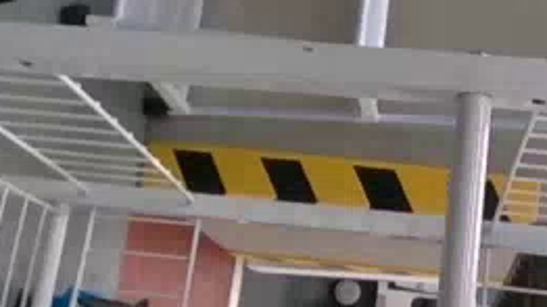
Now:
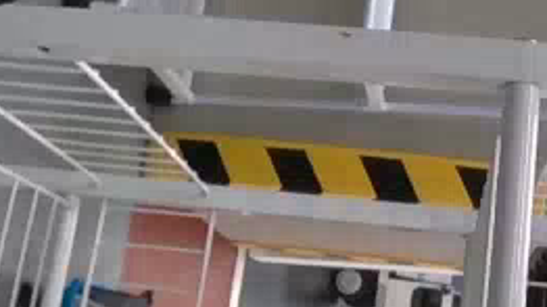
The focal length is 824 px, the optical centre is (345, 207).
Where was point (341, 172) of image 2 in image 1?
[335, 182]
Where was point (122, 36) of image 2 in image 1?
[105, 52]
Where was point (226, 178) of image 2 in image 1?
[221, 188]
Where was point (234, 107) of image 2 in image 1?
[231, 119]
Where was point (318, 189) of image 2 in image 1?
[312, 198]
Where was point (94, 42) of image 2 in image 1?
[79, 57]
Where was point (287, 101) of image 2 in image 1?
[282, 113]
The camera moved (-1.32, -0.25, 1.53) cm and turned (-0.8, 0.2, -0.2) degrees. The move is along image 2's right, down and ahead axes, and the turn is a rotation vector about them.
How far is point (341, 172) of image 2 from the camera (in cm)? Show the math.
Match in image 1: (335, 182)
Lens distortion: small
With the camera's turn undone = (335, 182) rotated by (0.8, -0.2, 0.2) degrees = (332, 170)
Parallax in x = 332 - 341 = -9 px, too small to triangulate
Estimated depth: about 160.9 cm
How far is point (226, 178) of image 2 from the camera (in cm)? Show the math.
Match in image 1: (221, 188)
Lens distortion: small
With the camera's turn undone = (221, 188) rotated by (0.8, -0.2, 0.2) degrees = (218, 176)
Parallax in x = 218 - 226 = -8 px, too small to triangulate
Estimated depth: about 163.3 cm
